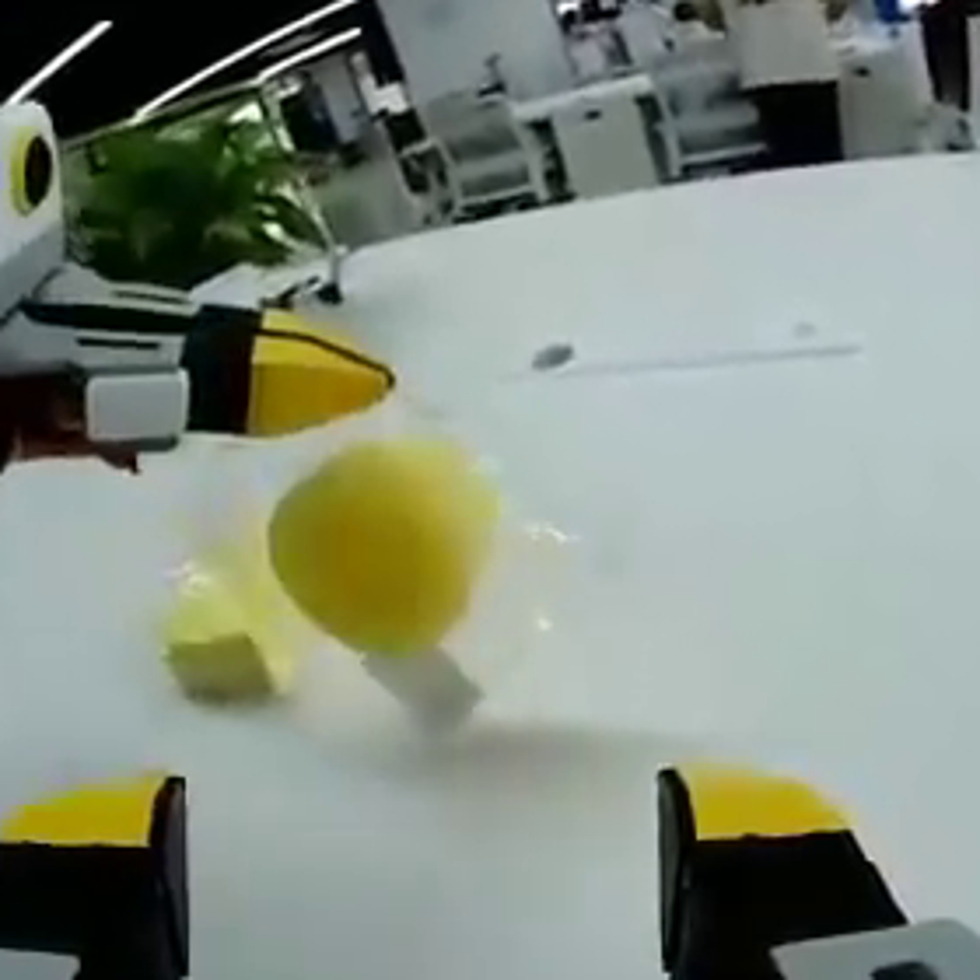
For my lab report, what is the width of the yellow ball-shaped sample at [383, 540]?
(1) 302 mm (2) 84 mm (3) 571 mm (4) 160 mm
(2)
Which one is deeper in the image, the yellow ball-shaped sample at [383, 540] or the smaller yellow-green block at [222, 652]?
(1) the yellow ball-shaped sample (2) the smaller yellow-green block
(2)
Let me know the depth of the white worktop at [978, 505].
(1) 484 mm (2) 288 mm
(2)
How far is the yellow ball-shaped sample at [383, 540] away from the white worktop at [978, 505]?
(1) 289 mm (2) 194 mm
(1)
